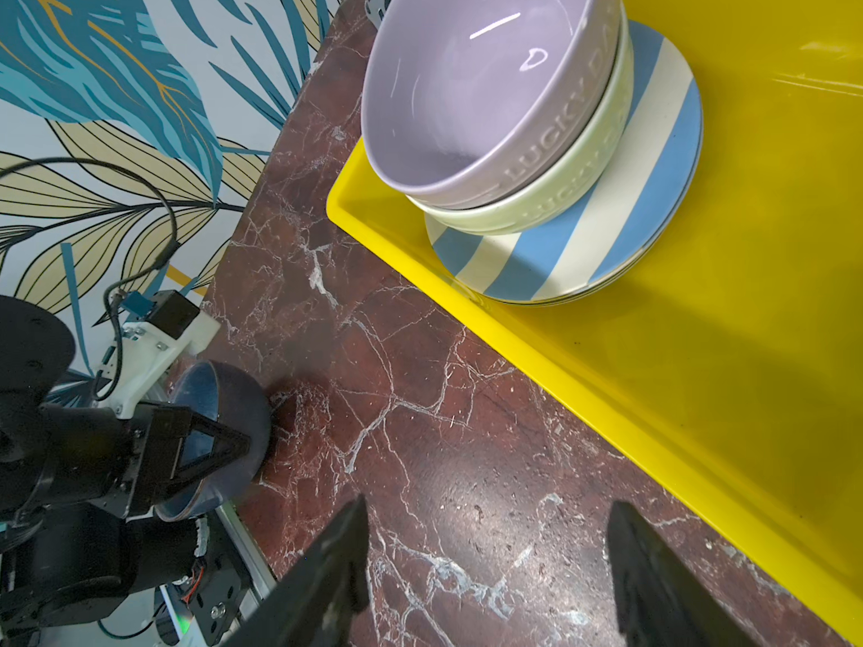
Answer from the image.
To center the pale green bowl at (568, 199) on the gripper's axis, what sideways and vertical motion is required?
=> 4.9 cm to the right, then 4.1 cm up
To center the plastic bin at (831, 265) on the gripper's axis, what sideways and vertical motion is required?
=> 19.8 cm to the right, then 0.9 cm up
To center the lilac bowl at (468, 77) on the gripper's axis, what sideways and vertical motion is required?
=> 0.6 cm to the left, then 9.9 cm up
To center the striped plate at (598, 251) on the gripper's axis, what sideways and vertical motion is required?
=> 7.4 cm to the right, then 0.8 cm up
